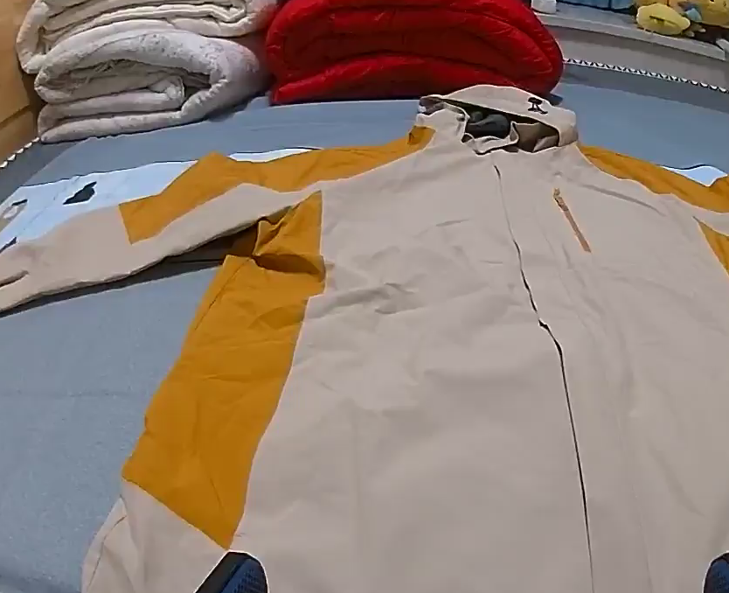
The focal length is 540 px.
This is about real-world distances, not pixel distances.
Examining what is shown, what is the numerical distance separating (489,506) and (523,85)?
2.966ft

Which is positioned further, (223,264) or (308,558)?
(223,264)

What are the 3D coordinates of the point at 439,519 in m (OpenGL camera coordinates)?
(0.039, -0.124, -0.279)

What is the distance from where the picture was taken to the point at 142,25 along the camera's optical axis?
946mm

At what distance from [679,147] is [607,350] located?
67.4 centimetres

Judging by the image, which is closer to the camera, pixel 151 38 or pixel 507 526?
pixel 507 526

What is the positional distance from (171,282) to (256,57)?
2.174 ft

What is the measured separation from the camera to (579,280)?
47.3 centimetres

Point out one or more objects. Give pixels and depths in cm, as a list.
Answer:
- hood [498,118]: 78.9 cm
- large hooded jacket [454,367]: 37.2 cm

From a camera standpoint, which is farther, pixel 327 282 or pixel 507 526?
pixel 327 282

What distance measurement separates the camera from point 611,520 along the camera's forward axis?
0.262m

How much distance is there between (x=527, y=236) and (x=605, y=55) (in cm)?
114.1

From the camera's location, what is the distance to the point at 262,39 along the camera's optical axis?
101.4cm

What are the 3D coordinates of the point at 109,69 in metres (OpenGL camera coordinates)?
(-0.556, 0.494, -0.982)

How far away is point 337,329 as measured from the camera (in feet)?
1.416

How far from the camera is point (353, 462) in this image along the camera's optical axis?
318 mm

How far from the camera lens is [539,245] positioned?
528 mm

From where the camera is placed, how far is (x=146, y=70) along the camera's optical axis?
0.978 m
